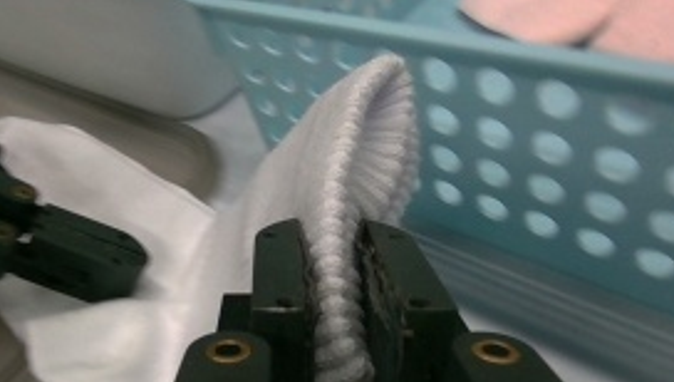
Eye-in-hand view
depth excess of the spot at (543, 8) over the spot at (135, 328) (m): 0.079
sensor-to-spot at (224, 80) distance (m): 0.272
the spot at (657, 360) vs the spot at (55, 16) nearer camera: spot at (657, 360)
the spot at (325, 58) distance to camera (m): 0.167
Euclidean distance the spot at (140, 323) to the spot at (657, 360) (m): 0.157
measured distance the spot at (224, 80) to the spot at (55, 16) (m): 0.088
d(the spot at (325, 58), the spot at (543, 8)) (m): 0.133
